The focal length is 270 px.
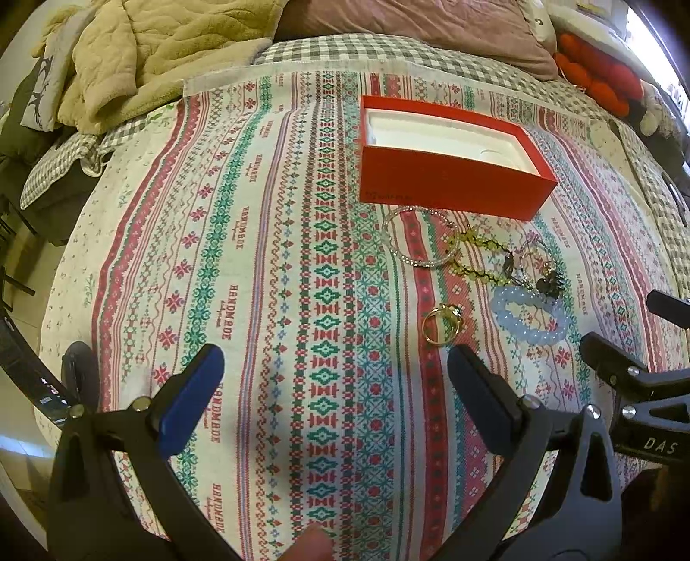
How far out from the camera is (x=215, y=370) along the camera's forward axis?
0.10 meters

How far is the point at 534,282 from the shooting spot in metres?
0.18

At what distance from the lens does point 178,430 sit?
6.1 centimetres

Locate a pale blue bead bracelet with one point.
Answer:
[531, 317]

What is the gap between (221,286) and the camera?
0.601ft

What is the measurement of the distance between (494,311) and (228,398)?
19.2cm

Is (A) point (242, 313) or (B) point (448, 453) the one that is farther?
(A) point (242, 313)

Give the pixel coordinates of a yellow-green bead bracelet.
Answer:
[479, 255]

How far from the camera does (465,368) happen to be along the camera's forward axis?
86mm

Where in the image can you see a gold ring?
(442,324)

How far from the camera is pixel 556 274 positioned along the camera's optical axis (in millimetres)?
177

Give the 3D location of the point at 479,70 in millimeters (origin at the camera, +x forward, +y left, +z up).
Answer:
(325, -266, 371)

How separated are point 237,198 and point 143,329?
0.14 metres

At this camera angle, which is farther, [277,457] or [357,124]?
[357,124]

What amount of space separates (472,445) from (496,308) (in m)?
0.10

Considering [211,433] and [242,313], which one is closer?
[211,433]

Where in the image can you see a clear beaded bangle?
(421,237)

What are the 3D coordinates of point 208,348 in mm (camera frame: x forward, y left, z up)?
(95, 50, -30)

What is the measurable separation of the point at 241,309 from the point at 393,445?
0.435 ft

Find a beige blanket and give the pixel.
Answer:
[151, 52]

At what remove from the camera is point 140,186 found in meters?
0.27

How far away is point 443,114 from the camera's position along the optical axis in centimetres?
21.4

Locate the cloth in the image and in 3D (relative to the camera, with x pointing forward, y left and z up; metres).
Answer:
(259, 302), at (0.177, 0.051, -0.020)
